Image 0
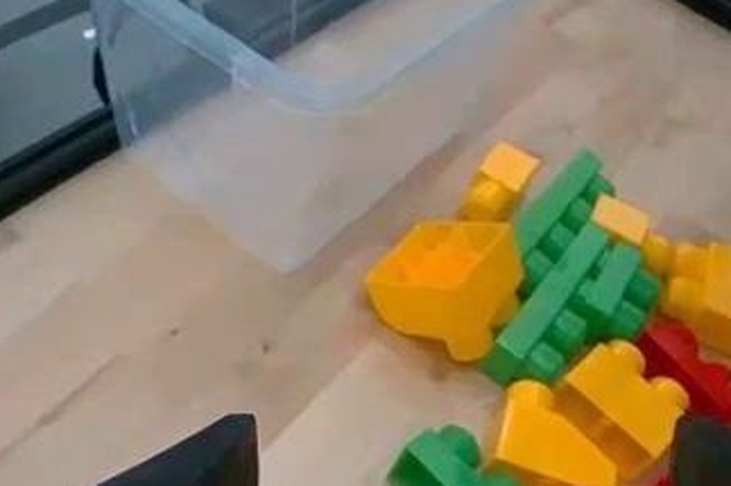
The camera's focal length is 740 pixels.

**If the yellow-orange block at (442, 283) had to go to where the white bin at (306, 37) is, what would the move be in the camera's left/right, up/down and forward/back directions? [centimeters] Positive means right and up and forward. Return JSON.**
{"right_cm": -8.9, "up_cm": 20.3, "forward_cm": 17.0}

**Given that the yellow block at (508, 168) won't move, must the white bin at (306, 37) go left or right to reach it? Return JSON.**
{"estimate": "right"}

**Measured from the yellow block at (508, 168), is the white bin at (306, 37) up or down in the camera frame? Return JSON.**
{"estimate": "up"}

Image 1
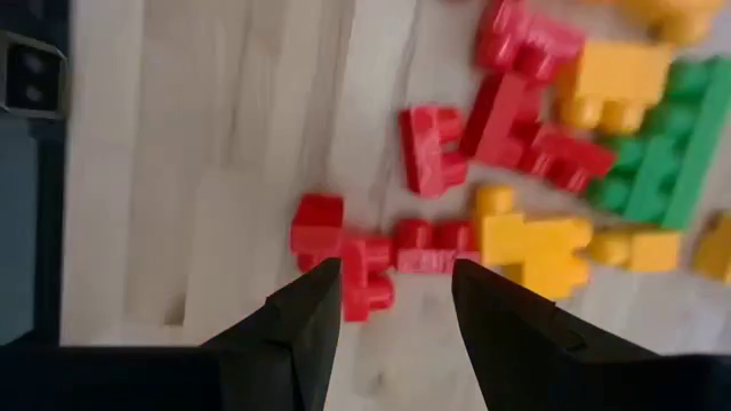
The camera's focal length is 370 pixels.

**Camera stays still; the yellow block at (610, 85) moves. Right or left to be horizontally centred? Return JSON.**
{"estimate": "left"}

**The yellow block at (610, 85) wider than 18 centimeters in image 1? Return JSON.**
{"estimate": false}

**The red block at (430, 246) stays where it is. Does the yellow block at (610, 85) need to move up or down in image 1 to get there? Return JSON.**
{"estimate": "down"}

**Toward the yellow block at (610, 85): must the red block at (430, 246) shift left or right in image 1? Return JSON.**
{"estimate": "right"}

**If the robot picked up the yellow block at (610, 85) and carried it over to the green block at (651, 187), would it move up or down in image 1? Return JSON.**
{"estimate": "down"}

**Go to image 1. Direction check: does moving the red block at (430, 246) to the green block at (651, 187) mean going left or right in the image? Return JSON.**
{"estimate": "right"}

